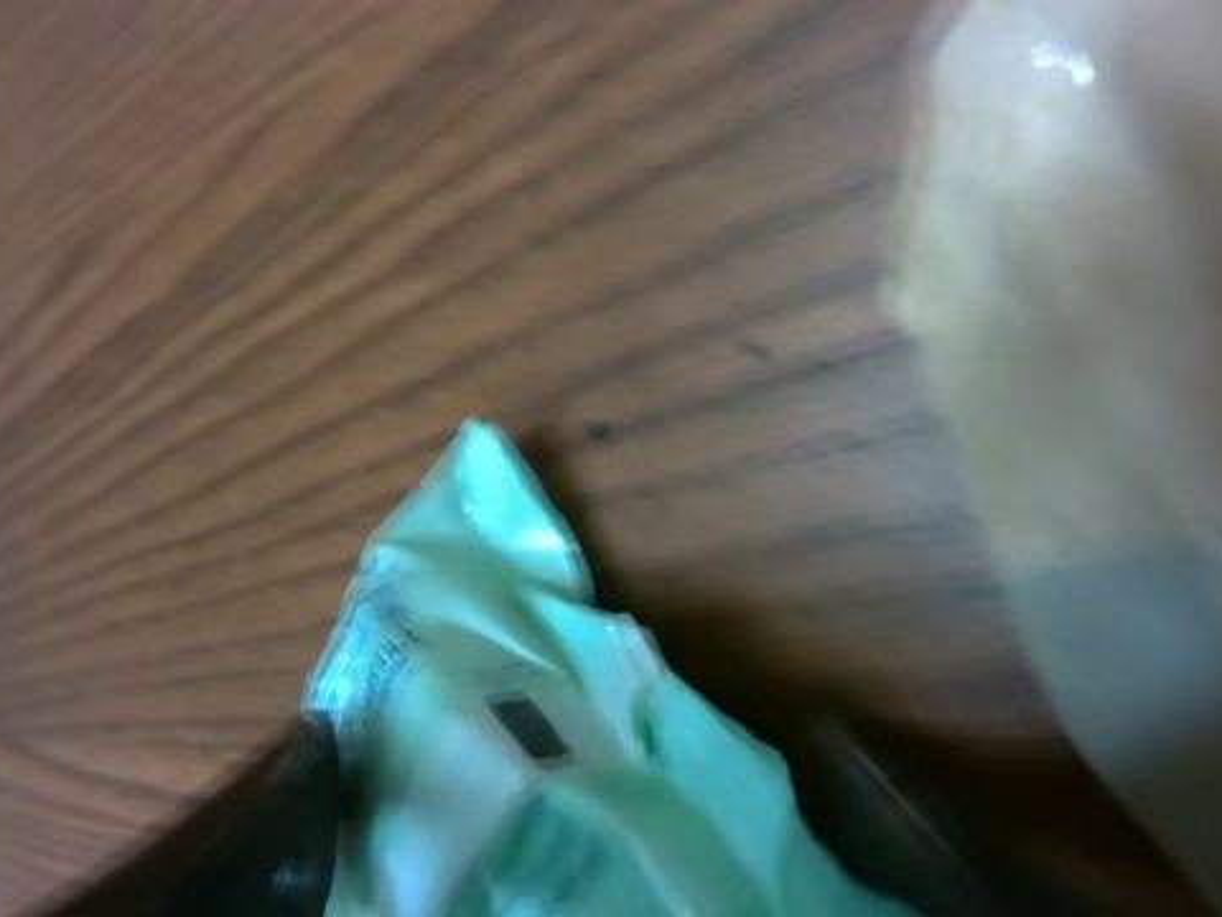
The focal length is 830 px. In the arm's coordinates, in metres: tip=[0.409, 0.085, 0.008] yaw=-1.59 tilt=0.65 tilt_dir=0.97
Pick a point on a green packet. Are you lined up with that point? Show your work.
Green packet: pixel (558, 790)
Spot straight below the gripper: (573, 758)
Gap right in the image ~ 0.007 m
Gap up in the image ~ 0.004 m
Image right, in the arm's axes = (cos(yaw), sin(yaw)) = (cos(-1.59), sin(-1.59)) = (-0.019, -1.000)
Image up, in the arm's axes = (-sin(yaw), cos(yaw)) = (1.000, -0.019)
Move = gap right * image right + gap up * image up = 0.007 * (-0.019, -1.000) + 0.004 * (1.000, -0.019) = (0.004, -0.007) m
Goal = tip + move = (0.409, 0.085) + (0.004, -0.007) = (0.413, 0.078) m
Length of the move = sqrt(0.004**2 + (-0.007)**2) = 0.008 m
Lined up (within 0.02 m)? 0.008 < 0.02, so yes
